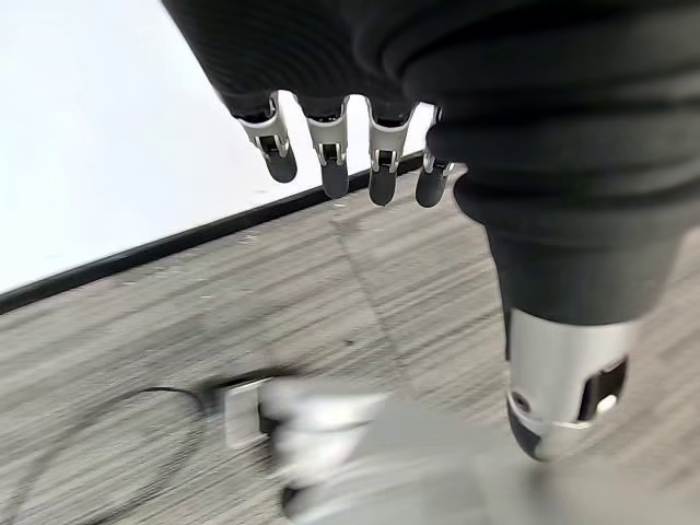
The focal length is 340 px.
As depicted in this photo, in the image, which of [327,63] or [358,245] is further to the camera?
[358,245]

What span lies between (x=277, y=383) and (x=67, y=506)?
12.96 inches

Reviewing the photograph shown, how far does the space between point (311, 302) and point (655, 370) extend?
2.268 feet

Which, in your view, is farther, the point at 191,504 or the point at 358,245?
the point at 358,245

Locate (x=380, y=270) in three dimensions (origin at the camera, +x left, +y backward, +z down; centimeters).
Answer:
(-4.4, -66.0, -2.1)

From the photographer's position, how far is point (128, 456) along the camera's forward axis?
513 millimetres

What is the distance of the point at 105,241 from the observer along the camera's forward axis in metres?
0.535

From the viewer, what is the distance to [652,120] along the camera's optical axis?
0.150 ft

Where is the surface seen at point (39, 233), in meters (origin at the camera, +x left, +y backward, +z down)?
(0.439, -0.476, -0.067)

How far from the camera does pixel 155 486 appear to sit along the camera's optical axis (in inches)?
19.99

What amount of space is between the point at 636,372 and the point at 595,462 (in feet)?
0.650

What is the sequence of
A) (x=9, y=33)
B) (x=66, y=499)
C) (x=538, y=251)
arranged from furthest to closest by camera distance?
1. (x=66, y=499)
2. (x=9, y=33)
3. (x=538, y=251)

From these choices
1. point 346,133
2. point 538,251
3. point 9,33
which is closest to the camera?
point 538,251

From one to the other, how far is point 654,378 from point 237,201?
2.805 feet

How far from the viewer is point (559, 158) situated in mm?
51

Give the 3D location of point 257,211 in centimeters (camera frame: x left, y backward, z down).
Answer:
(17.8, -61.4, -12.5)

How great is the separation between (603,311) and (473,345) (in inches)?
24.40

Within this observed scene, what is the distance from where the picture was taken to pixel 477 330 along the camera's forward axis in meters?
0.654

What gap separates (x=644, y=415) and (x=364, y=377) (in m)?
0.541

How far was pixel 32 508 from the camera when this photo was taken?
477mm

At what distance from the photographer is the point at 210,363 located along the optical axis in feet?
1.856

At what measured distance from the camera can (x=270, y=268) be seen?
631mm
